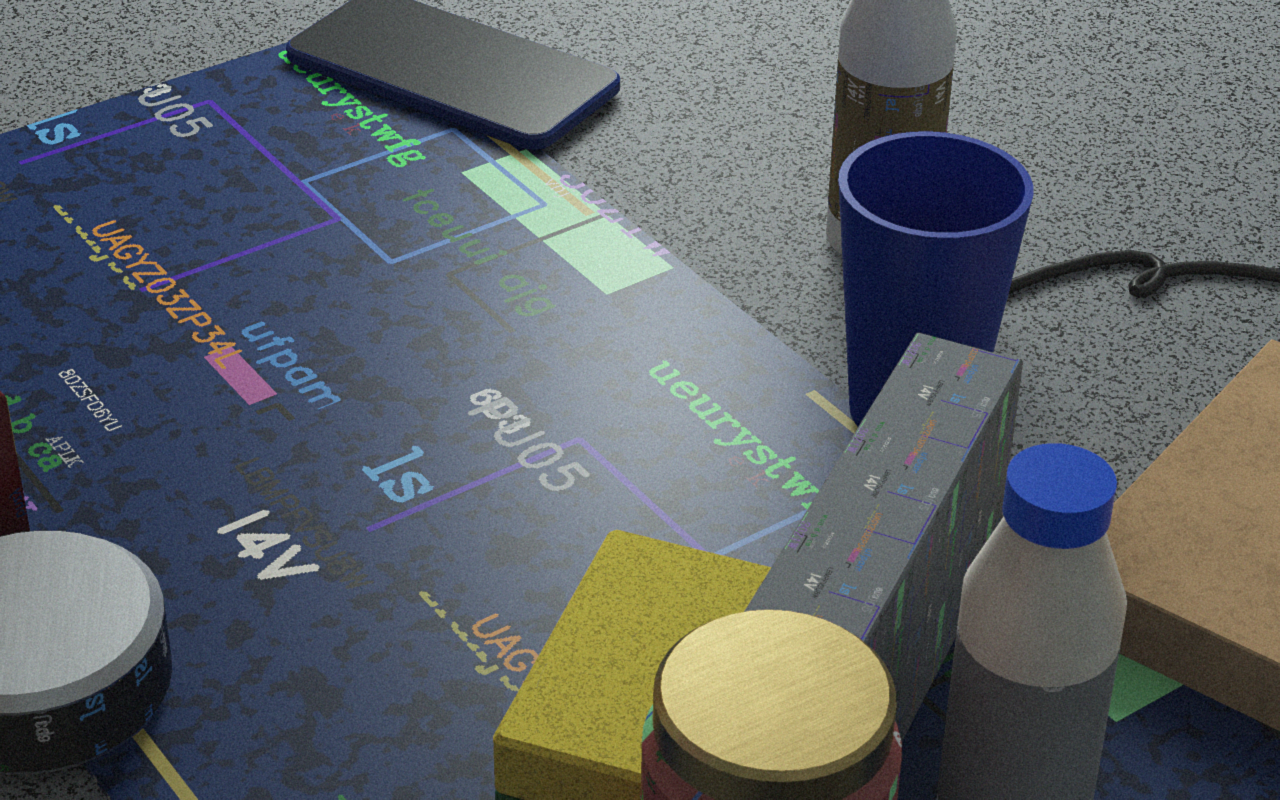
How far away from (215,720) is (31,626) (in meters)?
0.066

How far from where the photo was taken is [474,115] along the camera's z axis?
1101 millimetres

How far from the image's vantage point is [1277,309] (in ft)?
3.325

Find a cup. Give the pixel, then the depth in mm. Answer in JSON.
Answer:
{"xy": [923, 265], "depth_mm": 874}

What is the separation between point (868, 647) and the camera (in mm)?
671

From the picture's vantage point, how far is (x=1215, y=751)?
0.815 m

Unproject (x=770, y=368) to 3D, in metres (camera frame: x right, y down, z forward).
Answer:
(0.050, -0.012, 0.973)

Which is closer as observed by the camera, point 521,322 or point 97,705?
point 97,705

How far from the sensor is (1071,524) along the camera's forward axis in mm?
691

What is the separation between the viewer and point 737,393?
961 mm

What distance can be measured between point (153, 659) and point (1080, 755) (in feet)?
0.955

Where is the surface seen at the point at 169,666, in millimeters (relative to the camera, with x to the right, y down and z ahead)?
(-153, 87, 826)

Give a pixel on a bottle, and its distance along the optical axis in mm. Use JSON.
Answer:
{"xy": [1037, 637], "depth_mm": 708}

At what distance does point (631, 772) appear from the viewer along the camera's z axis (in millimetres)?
762

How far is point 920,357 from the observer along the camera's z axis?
0.835 meters

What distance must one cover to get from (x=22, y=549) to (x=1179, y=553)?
38.3 centimetres

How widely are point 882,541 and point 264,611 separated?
22.5 cm

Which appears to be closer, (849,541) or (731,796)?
(731,796)

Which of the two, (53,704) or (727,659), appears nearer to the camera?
(727,659)
